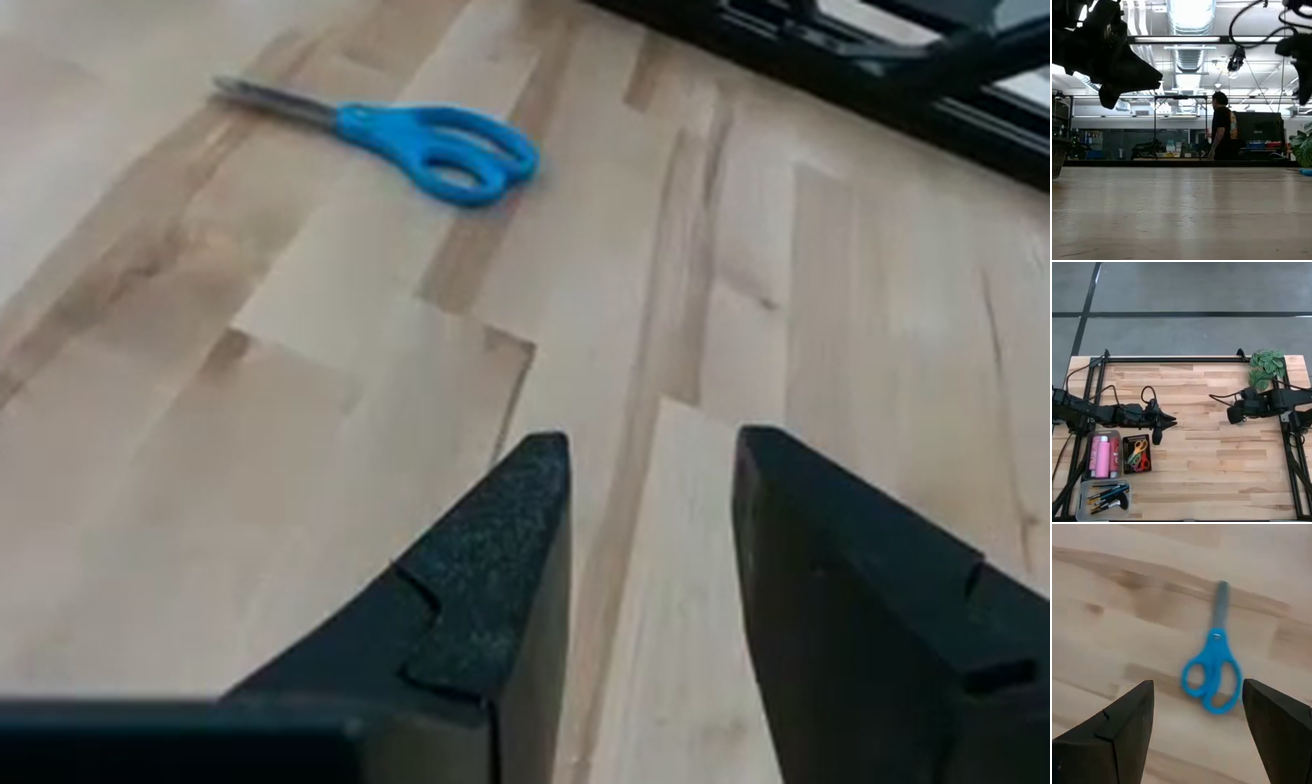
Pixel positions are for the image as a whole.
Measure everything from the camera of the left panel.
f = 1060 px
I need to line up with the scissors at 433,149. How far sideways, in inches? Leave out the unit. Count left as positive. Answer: +2
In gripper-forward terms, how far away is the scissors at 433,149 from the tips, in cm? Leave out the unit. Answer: 30
